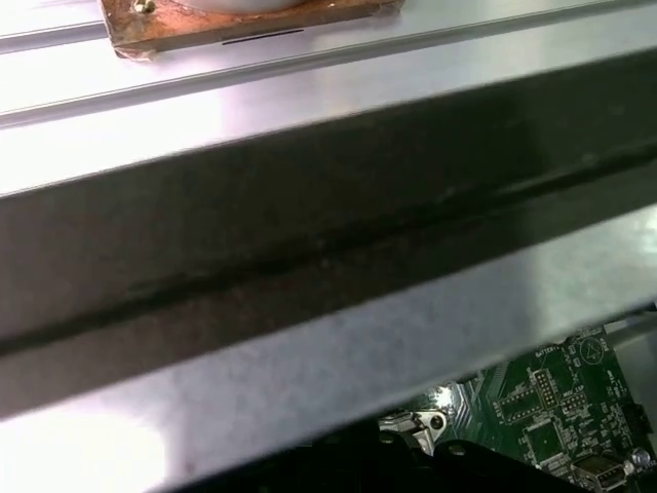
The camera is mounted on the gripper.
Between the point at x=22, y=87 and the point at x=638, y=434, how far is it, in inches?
13.0 inches
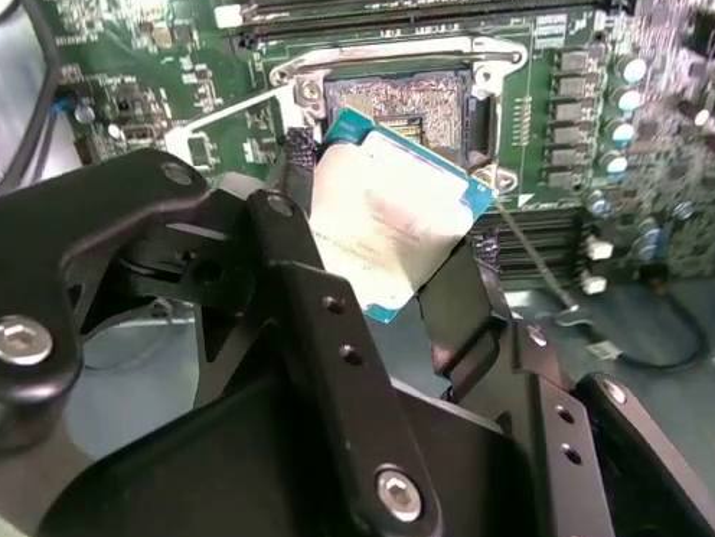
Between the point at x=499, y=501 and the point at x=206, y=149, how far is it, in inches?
8.3 inches
